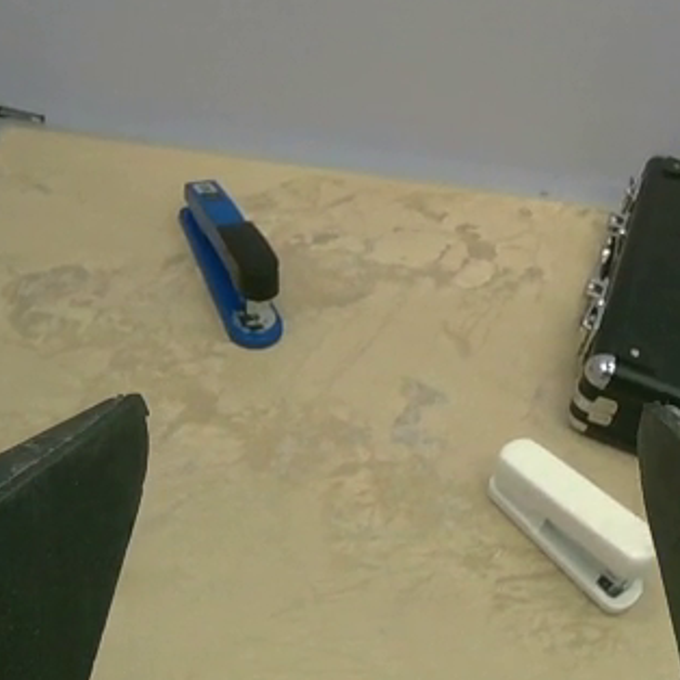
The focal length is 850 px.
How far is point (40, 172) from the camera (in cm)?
65.7
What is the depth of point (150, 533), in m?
0.444
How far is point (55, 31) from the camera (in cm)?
68.2
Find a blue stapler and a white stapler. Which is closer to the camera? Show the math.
Blue stapler: pixel (237, 260), depth: about 53.6 cm
White stapler: pixel (579, 525), depth: about 44.7 cm
Compare the depths: 44.7 < 53.6
Answer: white stapler
